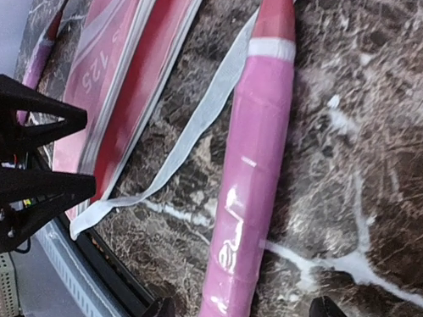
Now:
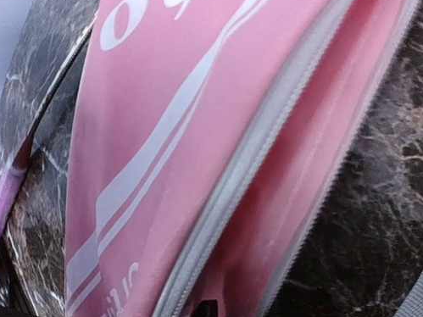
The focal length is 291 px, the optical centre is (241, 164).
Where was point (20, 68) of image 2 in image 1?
out of view
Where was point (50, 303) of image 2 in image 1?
hidden
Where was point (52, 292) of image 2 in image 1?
hidden
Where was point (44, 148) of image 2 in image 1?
[71, 17]
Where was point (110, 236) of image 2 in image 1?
[118, 5]
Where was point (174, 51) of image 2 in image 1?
out of view
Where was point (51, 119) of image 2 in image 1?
out of view
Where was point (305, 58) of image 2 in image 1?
out of view
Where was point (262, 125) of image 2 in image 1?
out of view
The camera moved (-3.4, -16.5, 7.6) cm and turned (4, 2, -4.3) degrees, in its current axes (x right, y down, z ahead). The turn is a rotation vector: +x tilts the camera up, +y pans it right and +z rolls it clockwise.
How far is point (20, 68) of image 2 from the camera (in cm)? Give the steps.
Match in image 1: out of view, so can't triangulate
Estimated depth ≈ 30.7 cm
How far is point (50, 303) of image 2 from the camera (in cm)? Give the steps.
Match in image 1: hidden, so can't triangulate
Estimated depth ≈ 20.6 cm
